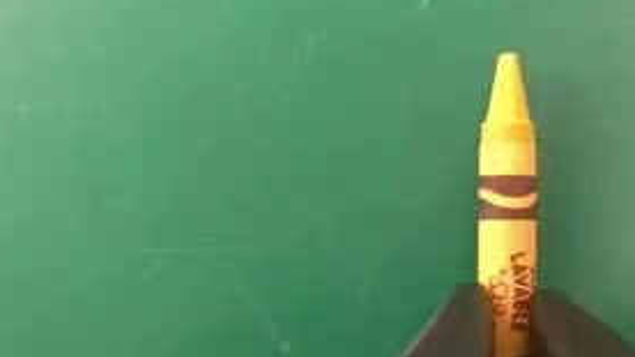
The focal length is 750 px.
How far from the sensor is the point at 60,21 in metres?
0.133

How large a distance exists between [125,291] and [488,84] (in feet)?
0.221

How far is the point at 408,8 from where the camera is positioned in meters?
0.118

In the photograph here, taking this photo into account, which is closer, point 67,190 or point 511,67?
point 511,67

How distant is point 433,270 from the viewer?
0.114 meters

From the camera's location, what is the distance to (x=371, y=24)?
0.119 meters

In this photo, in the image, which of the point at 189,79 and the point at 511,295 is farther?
the point at 189,79

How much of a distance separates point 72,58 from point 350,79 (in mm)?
47

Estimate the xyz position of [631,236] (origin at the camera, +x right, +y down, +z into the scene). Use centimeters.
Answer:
(4.7, 0.9, 10.6)

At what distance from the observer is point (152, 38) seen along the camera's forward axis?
0.129 metres

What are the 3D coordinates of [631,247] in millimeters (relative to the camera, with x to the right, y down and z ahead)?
(47, 10, 106)

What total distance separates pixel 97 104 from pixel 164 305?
3.5cm

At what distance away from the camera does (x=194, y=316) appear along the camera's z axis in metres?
0.124

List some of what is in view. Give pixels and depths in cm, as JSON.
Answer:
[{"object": "yellow crayon", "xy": [505, 208], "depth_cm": 10.1}]

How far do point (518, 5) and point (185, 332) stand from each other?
0.243 ft

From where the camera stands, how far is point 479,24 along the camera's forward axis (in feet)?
0.376

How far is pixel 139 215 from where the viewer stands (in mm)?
127
